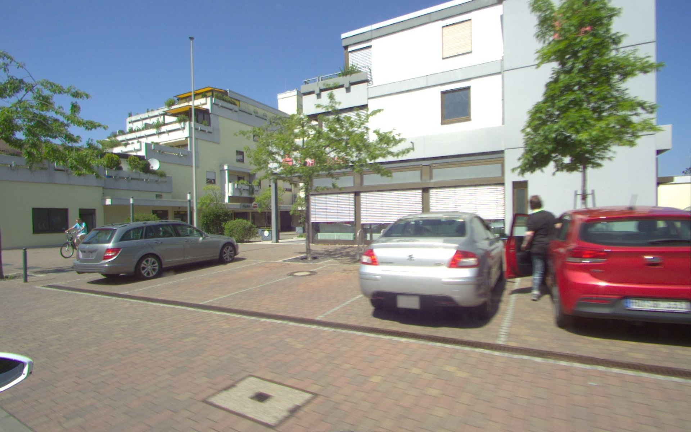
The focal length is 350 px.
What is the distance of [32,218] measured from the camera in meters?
21.7

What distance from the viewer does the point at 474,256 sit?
14.6ft

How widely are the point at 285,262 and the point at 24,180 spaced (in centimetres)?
2050

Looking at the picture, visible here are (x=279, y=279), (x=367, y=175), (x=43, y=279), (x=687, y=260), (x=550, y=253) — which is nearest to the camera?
(x=687, y=260)

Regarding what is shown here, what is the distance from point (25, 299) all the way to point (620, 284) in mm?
10063

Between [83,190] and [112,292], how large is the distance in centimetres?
2114

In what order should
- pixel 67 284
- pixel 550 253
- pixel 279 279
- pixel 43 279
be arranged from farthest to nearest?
pixel 43 279 > pixel 67 284 > pixel 279 279 > pixel 550 253

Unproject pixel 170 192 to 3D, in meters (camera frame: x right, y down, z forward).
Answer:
(-15.31, -2.53, 30.80)

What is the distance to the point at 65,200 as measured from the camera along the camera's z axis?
23.2 meters

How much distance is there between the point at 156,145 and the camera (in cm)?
3094

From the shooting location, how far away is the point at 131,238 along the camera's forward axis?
9002 mm

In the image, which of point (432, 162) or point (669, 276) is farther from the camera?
point (432, 162)

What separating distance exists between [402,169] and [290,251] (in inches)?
225

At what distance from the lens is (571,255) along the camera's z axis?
4185mm

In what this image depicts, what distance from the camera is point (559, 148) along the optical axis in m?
8.20

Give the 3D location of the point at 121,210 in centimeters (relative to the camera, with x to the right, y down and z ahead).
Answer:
(-1724, -92, 2719)

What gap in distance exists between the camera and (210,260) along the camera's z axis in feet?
36.2

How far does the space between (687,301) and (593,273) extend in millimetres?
808

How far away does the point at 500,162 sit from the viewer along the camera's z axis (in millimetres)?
13193

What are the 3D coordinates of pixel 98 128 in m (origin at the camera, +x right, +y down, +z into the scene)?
(-7.31, -2.67, 10.45)

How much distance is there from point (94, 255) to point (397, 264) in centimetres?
794

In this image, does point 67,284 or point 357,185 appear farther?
point 357,185
